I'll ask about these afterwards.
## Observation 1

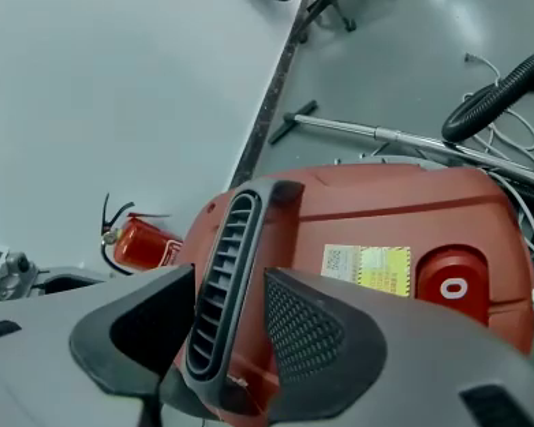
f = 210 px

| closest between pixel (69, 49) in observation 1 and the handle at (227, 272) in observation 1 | handle at (227, 272) in observation 1 |
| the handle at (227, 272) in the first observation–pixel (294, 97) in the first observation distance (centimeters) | 104.1 |
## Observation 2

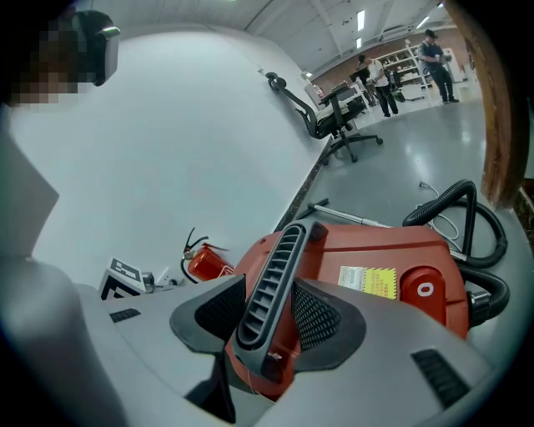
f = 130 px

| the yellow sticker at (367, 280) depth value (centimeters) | 7.8 |
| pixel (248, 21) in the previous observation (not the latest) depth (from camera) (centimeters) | 81.6 |
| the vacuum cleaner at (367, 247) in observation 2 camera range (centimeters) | 9.7 |
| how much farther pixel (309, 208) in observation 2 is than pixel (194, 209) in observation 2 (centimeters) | 32.0 |
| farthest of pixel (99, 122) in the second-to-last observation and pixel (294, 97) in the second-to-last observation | pixel (294, 97) in the second-to-last observation |
